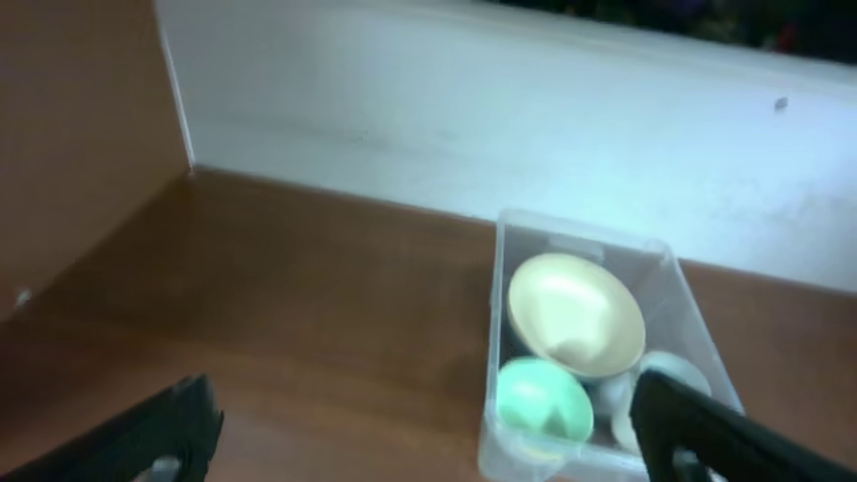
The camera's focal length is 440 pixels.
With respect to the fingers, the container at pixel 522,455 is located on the right.
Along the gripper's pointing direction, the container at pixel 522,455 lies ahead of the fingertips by 0.228 m.
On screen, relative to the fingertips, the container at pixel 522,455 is lower.
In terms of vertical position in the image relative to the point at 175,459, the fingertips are further up.
